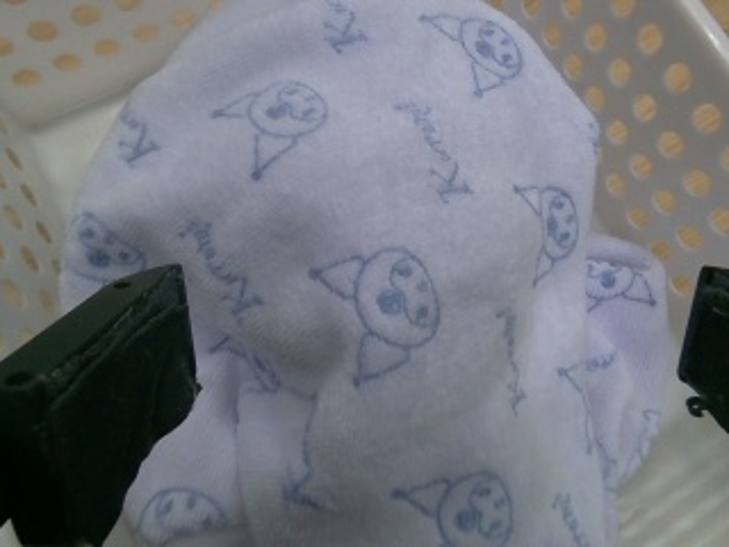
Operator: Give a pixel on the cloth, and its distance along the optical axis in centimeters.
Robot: (x=381, y=283), 10cm
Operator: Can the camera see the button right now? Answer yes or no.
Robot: No
